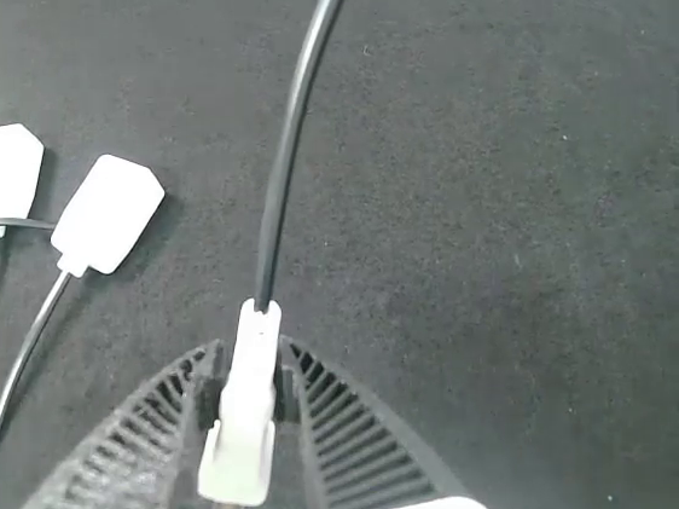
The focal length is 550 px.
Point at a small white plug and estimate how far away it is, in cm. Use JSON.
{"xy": [114, 204], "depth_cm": 23.9}
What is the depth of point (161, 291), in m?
0.238
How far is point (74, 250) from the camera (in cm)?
23.6
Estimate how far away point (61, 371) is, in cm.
23.5
